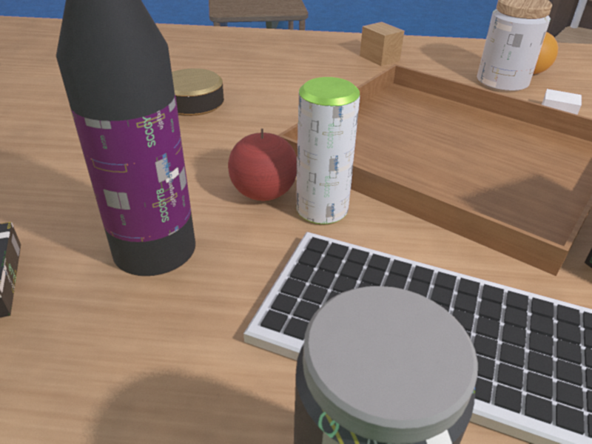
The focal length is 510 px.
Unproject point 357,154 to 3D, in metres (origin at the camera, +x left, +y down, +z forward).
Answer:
(-0.074, -0.081, 0.607)

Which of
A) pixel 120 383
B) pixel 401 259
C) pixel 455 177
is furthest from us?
pixel 455 177

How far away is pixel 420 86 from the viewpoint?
0.747 metres

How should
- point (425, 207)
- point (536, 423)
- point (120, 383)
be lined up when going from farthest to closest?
point (425, 207) → point (120, 383) → point (536, 423)

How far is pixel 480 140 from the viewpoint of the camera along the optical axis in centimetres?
63.9

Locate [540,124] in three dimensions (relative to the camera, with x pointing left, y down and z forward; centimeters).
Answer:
(-32.0, -12.7, 66.8)

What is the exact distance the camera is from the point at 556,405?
0.339m

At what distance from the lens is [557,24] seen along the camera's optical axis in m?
2.226

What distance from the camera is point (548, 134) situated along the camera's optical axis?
2.146 ft

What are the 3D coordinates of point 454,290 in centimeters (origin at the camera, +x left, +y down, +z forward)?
(-13.1, 5.6, 42.0)

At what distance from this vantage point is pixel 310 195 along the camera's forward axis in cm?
48.5

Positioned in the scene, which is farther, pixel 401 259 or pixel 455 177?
pixel 455 177

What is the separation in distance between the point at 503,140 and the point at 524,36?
17.5cm

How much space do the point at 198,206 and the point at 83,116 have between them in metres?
0.186

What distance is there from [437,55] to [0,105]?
682 mm

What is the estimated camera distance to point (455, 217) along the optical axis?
0.490 metres

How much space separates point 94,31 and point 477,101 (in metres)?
0.539

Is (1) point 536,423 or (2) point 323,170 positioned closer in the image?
(1) point 536,423

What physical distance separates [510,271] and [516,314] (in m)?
0.070

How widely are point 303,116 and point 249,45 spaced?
510 mm

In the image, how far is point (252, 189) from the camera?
1.651 ft

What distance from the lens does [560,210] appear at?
0.527 metres
